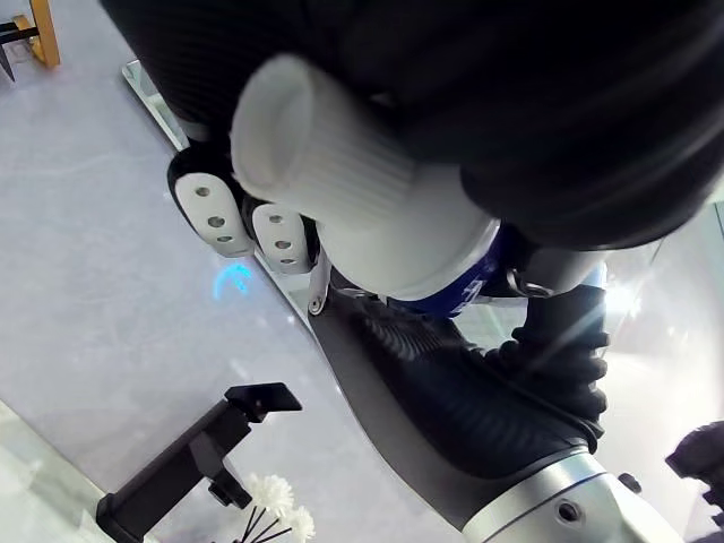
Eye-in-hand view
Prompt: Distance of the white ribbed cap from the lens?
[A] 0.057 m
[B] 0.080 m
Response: A

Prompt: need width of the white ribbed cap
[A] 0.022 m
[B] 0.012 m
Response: A

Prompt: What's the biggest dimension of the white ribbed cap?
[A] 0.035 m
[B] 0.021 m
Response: A

